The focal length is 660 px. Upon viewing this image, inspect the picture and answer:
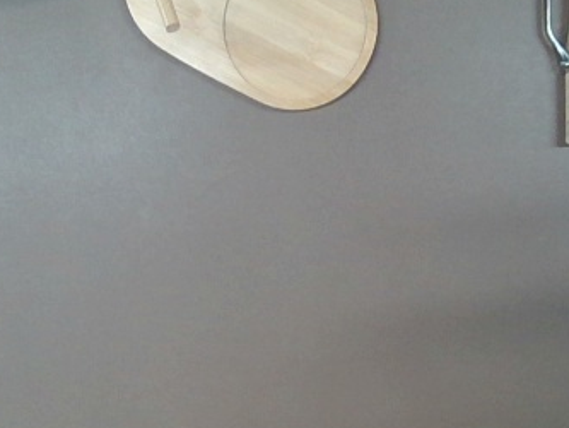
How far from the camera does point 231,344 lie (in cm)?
60.6

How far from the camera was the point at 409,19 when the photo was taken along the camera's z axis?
0.58 meters

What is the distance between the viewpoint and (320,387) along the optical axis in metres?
0.61

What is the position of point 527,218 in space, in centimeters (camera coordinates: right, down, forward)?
(21.7, 0.5, 59.6)

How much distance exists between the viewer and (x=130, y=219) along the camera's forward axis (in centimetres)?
59.8

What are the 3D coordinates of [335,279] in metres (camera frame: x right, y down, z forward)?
(0.046, 0.061, 0.601)

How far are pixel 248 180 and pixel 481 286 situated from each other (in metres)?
0.23

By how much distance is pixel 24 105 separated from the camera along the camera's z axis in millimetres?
592

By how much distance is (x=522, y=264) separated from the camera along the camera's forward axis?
598mm

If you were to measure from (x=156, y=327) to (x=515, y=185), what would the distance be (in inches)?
13.70

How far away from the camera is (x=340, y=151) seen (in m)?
0.59

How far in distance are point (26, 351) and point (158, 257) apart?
15.5cm

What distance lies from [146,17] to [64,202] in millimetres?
175

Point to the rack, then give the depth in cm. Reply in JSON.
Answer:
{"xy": [277, 24], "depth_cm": 57.6}

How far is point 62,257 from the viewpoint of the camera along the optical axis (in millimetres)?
601
